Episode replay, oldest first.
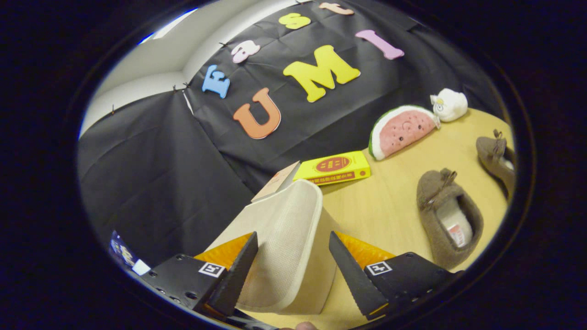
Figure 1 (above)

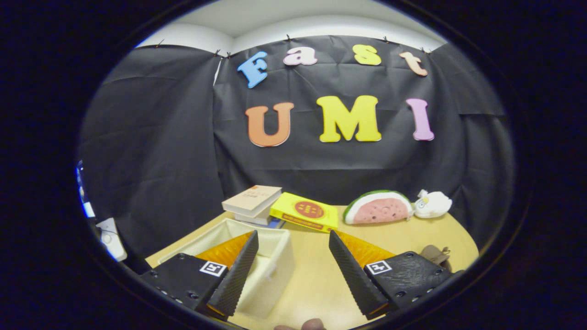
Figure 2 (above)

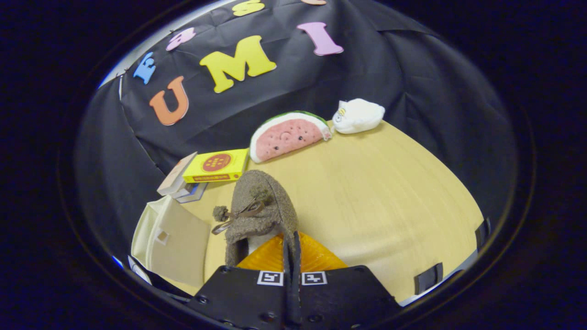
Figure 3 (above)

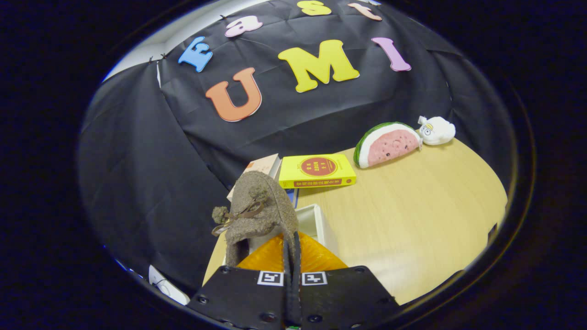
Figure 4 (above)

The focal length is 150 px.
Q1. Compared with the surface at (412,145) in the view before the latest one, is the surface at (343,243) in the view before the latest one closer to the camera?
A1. yes

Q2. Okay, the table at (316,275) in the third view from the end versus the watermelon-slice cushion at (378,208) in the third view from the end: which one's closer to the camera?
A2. table

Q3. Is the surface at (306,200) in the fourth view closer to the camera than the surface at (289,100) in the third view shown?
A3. yes

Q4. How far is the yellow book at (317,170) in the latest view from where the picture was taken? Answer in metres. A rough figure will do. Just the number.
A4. 0.51

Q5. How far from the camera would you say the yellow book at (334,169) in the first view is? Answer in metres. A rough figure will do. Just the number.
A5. 0.48

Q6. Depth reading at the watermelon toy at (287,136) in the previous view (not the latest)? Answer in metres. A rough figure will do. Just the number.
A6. 0.49

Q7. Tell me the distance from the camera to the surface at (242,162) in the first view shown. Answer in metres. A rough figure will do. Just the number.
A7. 1.04

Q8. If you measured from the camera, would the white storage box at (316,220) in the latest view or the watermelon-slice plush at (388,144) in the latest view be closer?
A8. white storage box

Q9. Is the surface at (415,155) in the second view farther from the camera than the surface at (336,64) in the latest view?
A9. yes

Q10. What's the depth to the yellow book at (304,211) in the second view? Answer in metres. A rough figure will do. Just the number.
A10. 0.54

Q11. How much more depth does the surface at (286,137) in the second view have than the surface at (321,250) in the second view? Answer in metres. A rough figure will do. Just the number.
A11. 0.50

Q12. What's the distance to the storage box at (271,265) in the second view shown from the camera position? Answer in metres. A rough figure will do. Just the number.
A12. 0.20

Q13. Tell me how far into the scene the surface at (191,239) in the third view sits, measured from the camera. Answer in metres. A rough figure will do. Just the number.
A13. 0.26

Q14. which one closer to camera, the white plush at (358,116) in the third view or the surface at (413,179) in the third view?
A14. surface at (413,179) in the third view

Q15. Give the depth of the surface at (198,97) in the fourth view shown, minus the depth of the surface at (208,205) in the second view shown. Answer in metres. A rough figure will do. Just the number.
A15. -0.25

